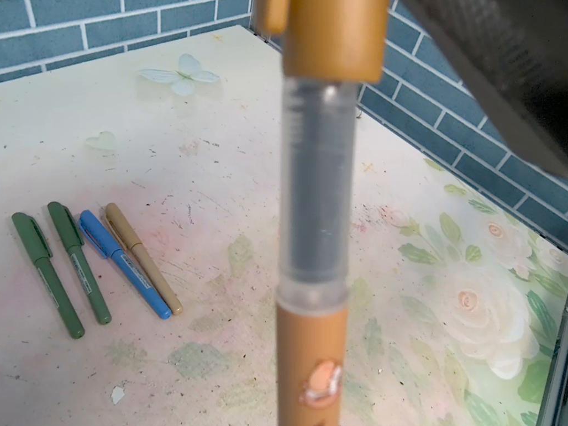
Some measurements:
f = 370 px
Compared with pixel (58, 36), is pixel (530, 224) farther from the camera? Yes.
Compared with pixel (196, 242), is pixel (5, 389) farther from the camera? No.
Compared with pixel (390, 105), is pixel (424, 336) farther from the camera? No.
Between pixel (530, 224) and pixel (5, 389), how far is it? Give it in cm. Digits only. 73.0
what depth is pixel (69, 403) at
Give it in cm. Digits only. 28.7
What is the distance between pixel (390, 105) and pixel (424, 336), measured point to point? Give it in cm. Digits only. 43.9
How far is pixel (69, 403) located from pixel (58, 36)? Give it in cm. Digits only. 44.8
